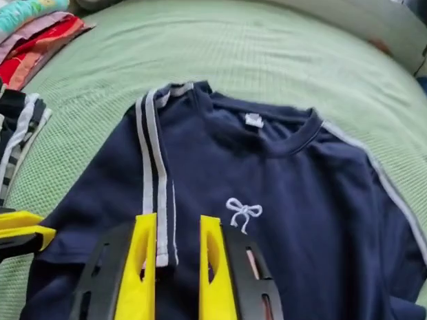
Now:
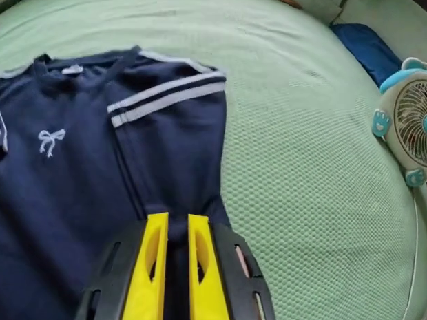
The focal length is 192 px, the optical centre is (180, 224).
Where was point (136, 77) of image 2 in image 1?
[329, 158]
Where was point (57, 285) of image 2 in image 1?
out of view
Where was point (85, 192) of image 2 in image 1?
[293, 293]
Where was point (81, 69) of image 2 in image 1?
[261, 121]
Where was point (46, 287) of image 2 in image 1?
out of view
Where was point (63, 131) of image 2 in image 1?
[260, 207]
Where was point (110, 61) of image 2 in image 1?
[291, 123]
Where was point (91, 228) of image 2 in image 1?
out of view
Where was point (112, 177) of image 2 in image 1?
[319, 281]
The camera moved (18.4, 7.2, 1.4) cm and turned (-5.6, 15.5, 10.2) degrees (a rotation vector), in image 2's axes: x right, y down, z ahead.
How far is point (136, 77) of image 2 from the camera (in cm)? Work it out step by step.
Match in image 1: (329, 158)
Lens distortion: too large to triangulate
Depth by eye ≈ 23.1 cm
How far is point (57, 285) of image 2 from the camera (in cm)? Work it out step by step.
Match in image 1: out of view, so can't triangulate
Depth by eye ≈ 17.6 cm
